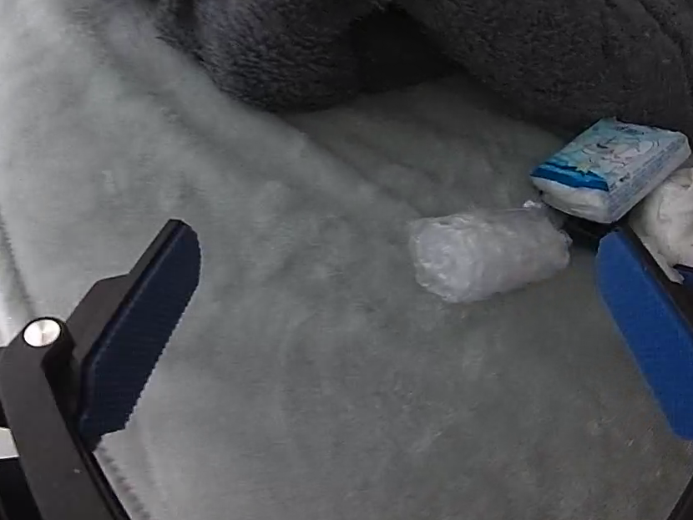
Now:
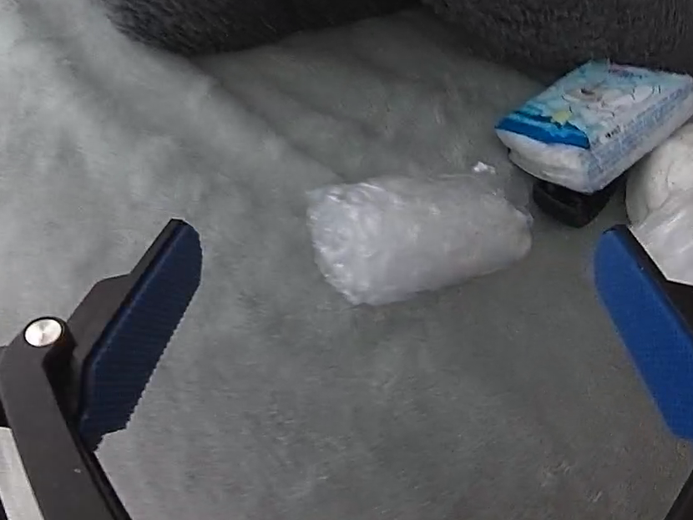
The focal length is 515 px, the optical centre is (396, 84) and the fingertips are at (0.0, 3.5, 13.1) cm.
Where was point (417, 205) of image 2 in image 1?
[498, 228]
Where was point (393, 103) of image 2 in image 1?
[450, 154]
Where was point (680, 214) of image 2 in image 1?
[669, 238]
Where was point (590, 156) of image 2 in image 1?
[609, 196]
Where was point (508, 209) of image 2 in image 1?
[554, 232]
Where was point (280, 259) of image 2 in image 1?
[386, 275]
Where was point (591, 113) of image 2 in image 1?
[607, 164]
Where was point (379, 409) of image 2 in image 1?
[472, 381]
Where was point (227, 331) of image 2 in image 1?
[354, 330]
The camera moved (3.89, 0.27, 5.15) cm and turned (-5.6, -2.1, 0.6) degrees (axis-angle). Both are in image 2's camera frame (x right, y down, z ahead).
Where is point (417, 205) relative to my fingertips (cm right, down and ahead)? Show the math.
Same point in image 1: (498, 228)
Lens distortion: small
With the camera's turn undone = (498, 228) rotated by (5.6, 2.1, -0.6) degrees = (517, 175)
Disparity in x = 517 − 417 = 100 px
Pixels from centre = 517 − 396 = 121 px
Depth = (focal length × move right − pixels from centre × move ahead) ÷ disparity = (515 × 3.89 − 121 × 5.15) ÷ 100 = (2003.35 − 623.15) ÷ 100 = 1380.2 ÷ 100 = 13.8 cm
Right of the camera = (x − centre x) × depth ÷ focal length = (417 − 396) × 13.8 ÷ 515 = 0.6 cm
Down from the camera = (y − centre y) × depth ÷ focal length = (205 − 84) × 13.8 ÷ 515 = 3.2 cm
Offset = (right, down, depth) − fingertips = (0.6, 3.2, 13.8) − (0.0, 3.5, 13.1) = (0.6, -0.3, 0.7) cm
Between the fingers? maybe
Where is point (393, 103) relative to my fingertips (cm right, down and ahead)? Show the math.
Same point in image 1: (450, 154)
Lens distortion: small
With the camera's turn undone = (450, 154) rotated by (5.6, 2.1, -0.6) degrees = (469, 103)
Disparity in x = 469 − 393 = 76 px
Pixels from centre = 469 − 396 = 73 px
Depth = (focal length × move right − pixels from centre × move ahead) ÷ disparity = (515 × 3.89 − 73 × 5.15) ÷ 76 = (2003.35 − 375.95) ÷ 76 = 1627.4 ÷ 76 = 21.4 cm
Right of the camera = (x − centre x) × depth ÷ focal length = (393 − 396) × 21.4 ÷ 515 = -0.1 cm
Down from the camera = (y − centre y) × depth ÷ focal length = (103 − 84) × 21.4 ÷ 515 = 0.8 cm
Offset = (right, down, depth) − fingertips = (-0.1, 0.8, 21.4) − (0.0, 3.5, 13.1) = (-0.1, -2.7, 8.3) cm
Between the fingers? no
